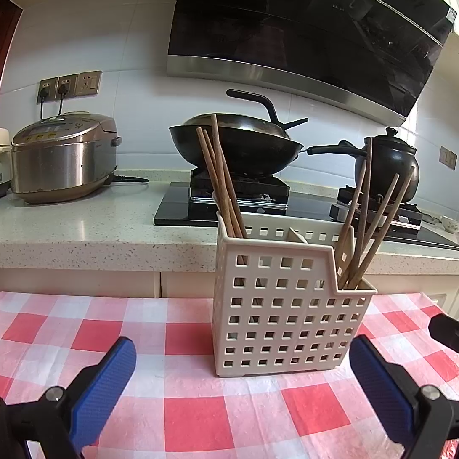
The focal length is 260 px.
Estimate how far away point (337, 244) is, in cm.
27.7
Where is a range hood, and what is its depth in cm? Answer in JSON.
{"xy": [333, 60], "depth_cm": 60.2}
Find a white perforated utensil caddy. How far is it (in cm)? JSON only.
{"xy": [282, 315], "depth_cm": 21.8}
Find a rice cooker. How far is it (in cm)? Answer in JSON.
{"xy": [65, 157], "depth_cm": 40.7}
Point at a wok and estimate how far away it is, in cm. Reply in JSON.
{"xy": [258, 147], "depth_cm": 45.5}
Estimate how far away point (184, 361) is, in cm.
26.0
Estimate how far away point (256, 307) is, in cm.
21.0
